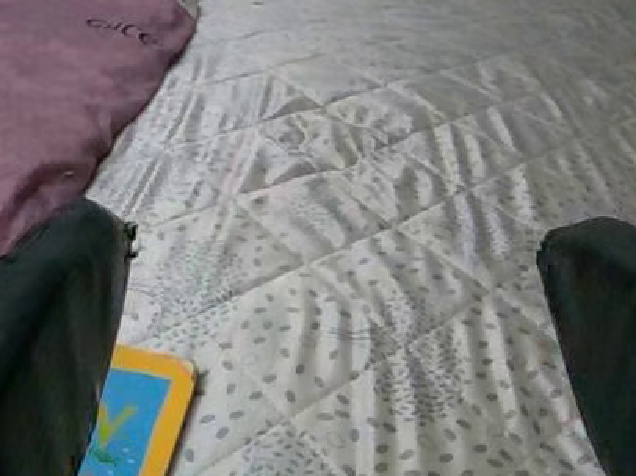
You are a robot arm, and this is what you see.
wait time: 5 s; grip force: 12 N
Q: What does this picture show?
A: A pale quilted cover with grey specks, a purple cloth item at the upper left, a yellow-edged blue item at the lower left, and two dark gripper fingers at the sides.
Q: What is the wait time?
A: 5 s
Q: Is the surface at column 165, row 292 in excess of 72 centimetres from the lens?
A: Nope.
Q: Please tell me whether the book located at column 116, row 465 or the surface at column 563, row 61 is farther from the camera.
A: surface at column 563, row 61
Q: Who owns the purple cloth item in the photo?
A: The photo can't show who owns it, so I can't tell.
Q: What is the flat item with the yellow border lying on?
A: The quilted fabric
Q: What is the true 3D distance from the book located at column 116, row 465 to the surface at column 165, row 292? Report lengths in centimeters. Just the number.
A: 13.3
